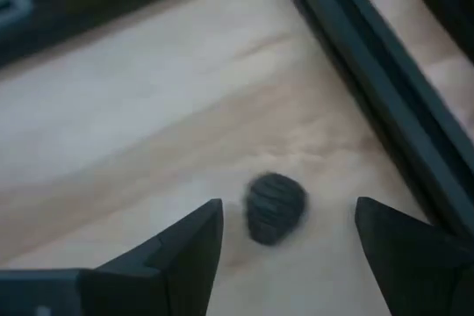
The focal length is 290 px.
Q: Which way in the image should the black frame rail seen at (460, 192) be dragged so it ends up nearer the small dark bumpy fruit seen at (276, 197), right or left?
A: Left.
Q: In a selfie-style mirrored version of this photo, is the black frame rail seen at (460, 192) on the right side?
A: No.
